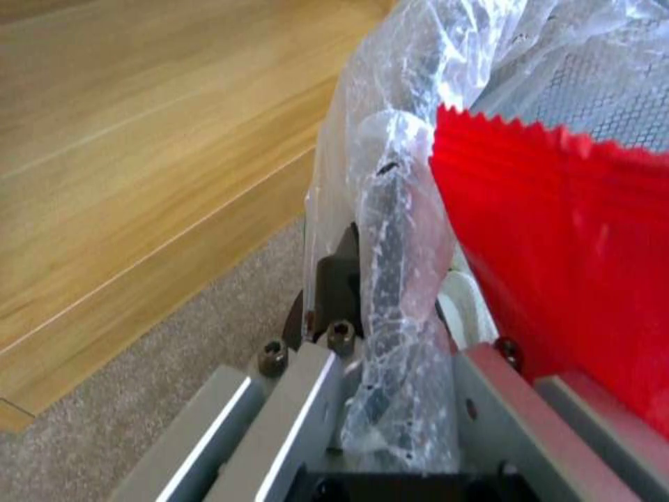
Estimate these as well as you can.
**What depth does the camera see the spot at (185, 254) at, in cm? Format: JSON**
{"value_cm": 27.9}

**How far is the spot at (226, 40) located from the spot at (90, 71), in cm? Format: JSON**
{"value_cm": 13.3}

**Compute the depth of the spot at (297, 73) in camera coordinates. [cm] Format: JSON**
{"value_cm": 37.7}

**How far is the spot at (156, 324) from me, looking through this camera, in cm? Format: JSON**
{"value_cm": 31.0}

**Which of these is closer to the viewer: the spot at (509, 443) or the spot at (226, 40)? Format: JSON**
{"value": "spot at (509, 443)"}

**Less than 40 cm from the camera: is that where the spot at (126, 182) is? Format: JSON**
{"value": true}

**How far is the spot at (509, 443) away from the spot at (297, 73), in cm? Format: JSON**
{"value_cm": 36.1}

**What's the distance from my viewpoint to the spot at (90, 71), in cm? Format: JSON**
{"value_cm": 31.9}

